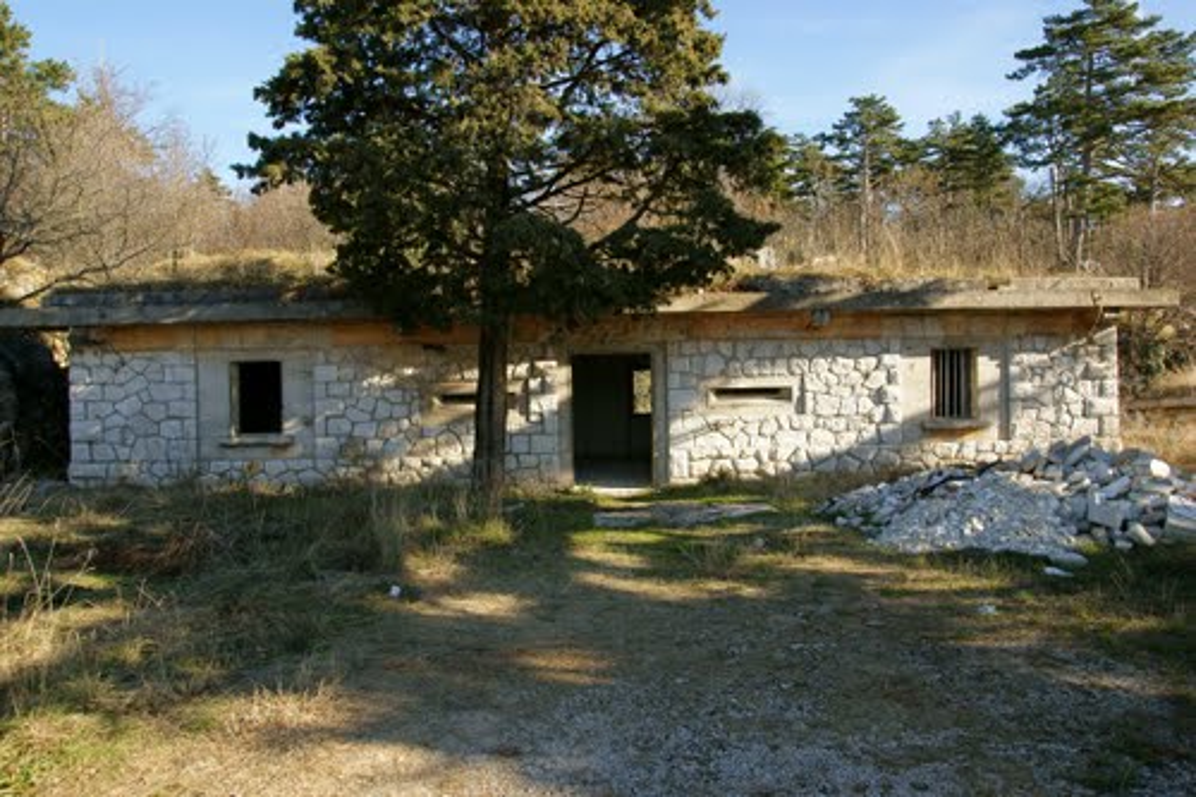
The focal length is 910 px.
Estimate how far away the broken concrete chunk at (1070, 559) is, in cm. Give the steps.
Edge pixels: (1048, 557), (1086, 558)
True size ≈ 30.1 cm
Size in the image = √((1086 − 1048)² + (558 − 557)²) = 38 px
Depth = focal length × true size ÷ size in the image = 910 × 30.1 ÷ 38 = 720.8 cm
